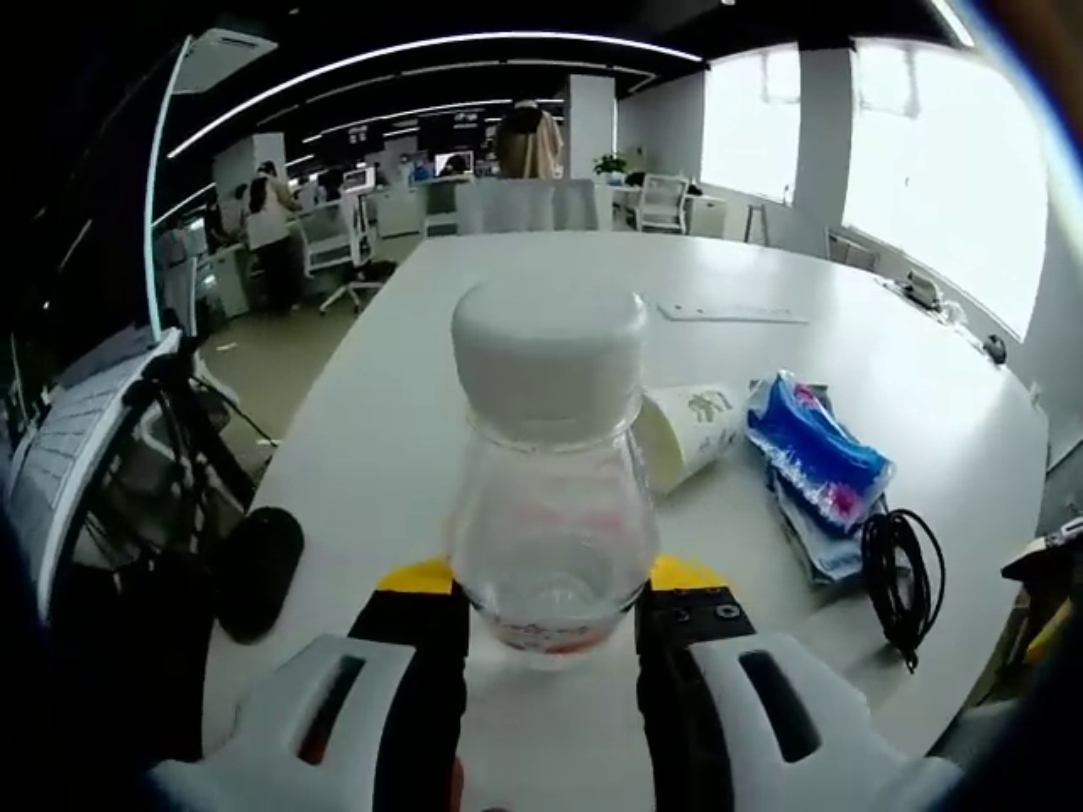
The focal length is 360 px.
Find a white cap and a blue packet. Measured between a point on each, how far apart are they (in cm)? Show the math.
White cap: pixel (547, 342), depth ≈ 4.8 cm
Blue packet: pixel (833, 472), depth ≈ 20.2 cm
Offset across the image ≈ 22.0 cm
Depth offset = 20.2 - 4.8 = 15.4 cm
Distance = √(offset across the image² + depth offset²) = √(22.0² + 15.4²) = 26.9 cm
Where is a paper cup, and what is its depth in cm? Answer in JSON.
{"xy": [686, 427], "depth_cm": 20.4}
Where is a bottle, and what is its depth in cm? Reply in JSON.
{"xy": [554, 532], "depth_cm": 6.6}
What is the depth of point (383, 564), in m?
0.187
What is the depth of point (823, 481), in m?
0.204
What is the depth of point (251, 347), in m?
2.037
